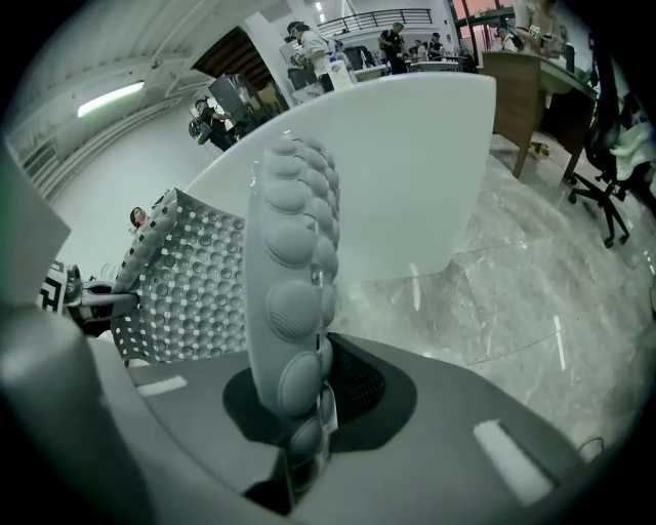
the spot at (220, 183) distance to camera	35.6 inches.
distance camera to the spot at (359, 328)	20.6 inches.
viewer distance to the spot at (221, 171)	33.1 inches.
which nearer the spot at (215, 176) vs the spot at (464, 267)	The spot at (464, 267).
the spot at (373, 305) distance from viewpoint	21.7 inches.
